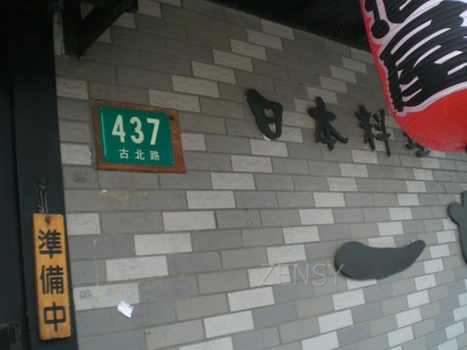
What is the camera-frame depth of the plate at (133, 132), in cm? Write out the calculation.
Opposite edges: (93, 135), (181, 135)
Physical span across the view ≈ 25.9 cm
Apparent span = 181 − 93 = 88 px
Focal length ≈ 510 px
Distance = focal length × physical span / apparent span = 510 × 25.9 / 88 = 150.1 cm
